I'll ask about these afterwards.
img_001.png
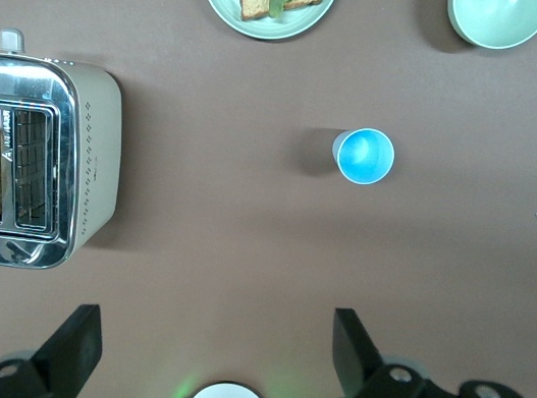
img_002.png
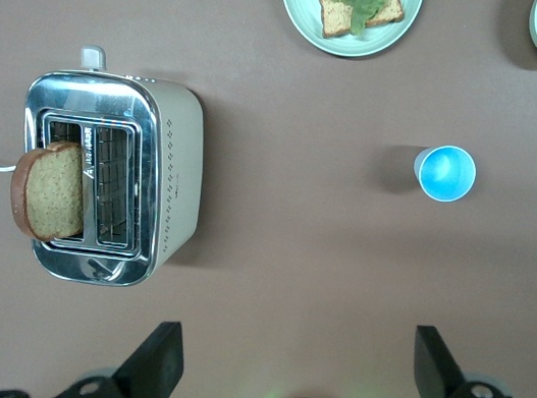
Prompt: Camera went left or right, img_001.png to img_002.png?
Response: Left

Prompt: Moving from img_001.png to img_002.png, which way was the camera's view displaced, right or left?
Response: Left

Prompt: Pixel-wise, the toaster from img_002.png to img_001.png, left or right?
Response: Left

